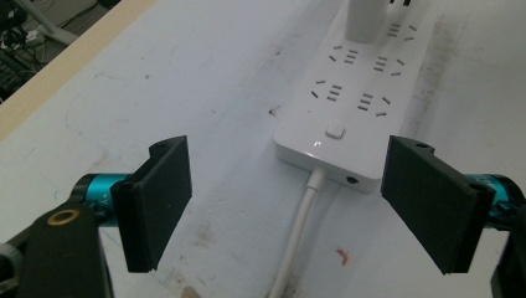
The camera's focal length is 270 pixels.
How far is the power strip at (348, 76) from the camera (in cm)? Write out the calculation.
Actual size: about 8.3 cm
Edges: (314, 63), (410, 100)
Size in pixels = sqrt((410 - 314)^2 + (100 - 63)^2) = 103 px
Depth = focal length * actual size / size in pixels = 270 * 8.3 / 103 = 21.8 cm
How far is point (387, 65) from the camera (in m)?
0.224
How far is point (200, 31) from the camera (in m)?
0.324
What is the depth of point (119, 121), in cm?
28.0
